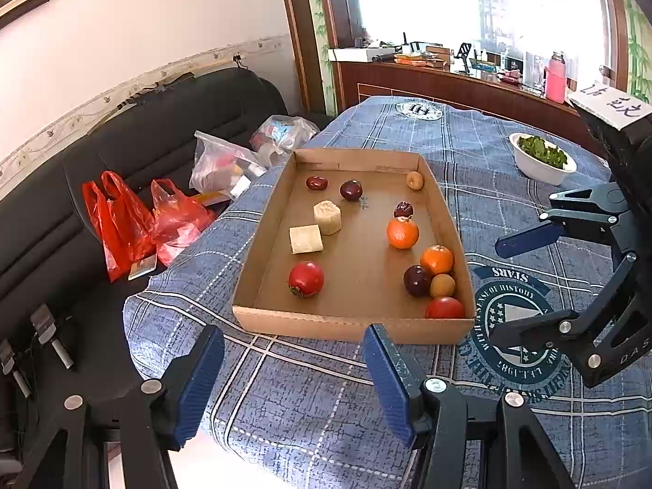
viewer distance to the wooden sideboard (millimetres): 1081
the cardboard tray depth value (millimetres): 263
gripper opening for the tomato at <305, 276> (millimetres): 32
